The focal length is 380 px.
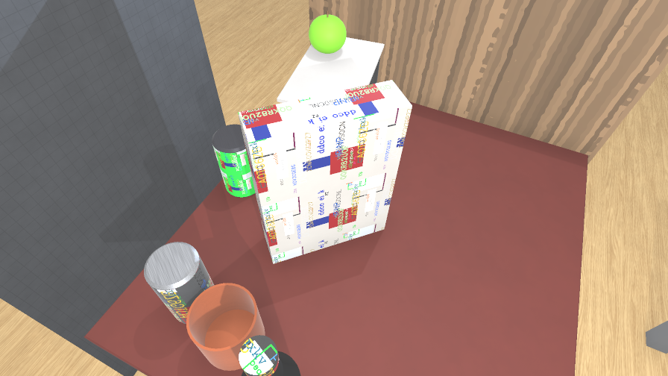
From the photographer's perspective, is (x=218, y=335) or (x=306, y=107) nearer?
(x=306, y=107)

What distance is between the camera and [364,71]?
24.72 inches

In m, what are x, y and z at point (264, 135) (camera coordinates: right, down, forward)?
(-0.075, -0.056, 0.410)

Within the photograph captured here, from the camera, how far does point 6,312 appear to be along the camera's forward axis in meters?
1.43

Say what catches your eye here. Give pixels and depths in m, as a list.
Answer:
- box (325, 165): 0.474 m
- can (233, 160): 0.612 m
- mug (224, 323): 0.542 m

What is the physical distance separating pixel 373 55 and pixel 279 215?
13.13 inches

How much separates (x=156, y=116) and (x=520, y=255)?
89.7 cm

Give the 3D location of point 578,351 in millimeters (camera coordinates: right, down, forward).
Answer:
(889, 596, 1391)

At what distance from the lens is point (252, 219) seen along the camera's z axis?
0.66m

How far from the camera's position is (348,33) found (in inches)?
32.32

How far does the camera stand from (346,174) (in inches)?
19.79

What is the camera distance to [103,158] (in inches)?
34.77

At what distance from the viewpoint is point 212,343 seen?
525 mm

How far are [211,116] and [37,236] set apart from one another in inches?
22.31

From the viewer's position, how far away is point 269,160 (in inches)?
16.99

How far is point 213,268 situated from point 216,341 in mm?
116

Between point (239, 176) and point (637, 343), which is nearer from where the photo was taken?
point (239, 176)

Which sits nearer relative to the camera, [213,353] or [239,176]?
[213,353]
